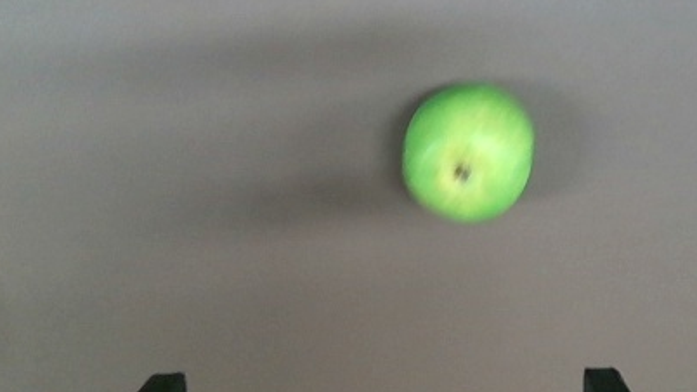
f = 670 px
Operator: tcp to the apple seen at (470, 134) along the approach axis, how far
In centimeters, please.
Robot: Close to 21.8 cm.
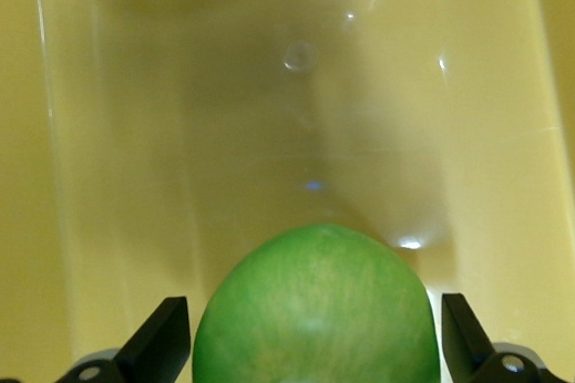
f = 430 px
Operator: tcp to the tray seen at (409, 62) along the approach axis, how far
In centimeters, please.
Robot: Close to 3.0 cm.
